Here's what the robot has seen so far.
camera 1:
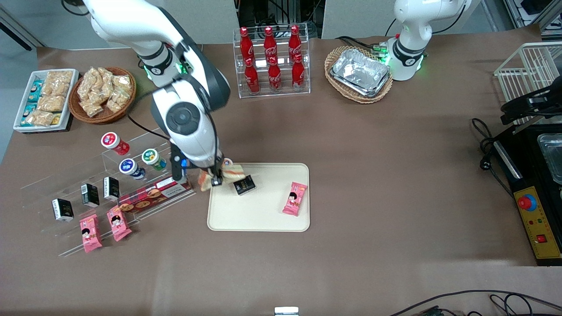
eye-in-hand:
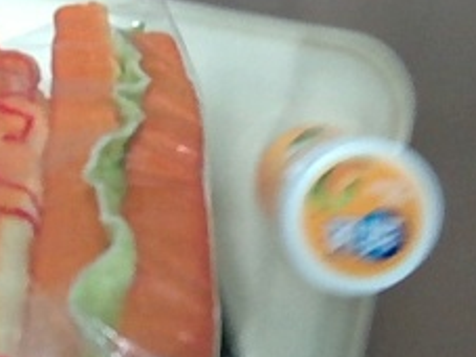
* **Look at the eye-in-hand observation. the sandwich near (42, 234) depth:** 4.5 inches
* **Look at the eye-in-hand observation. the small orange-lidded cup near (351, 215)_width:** 2.3 inches
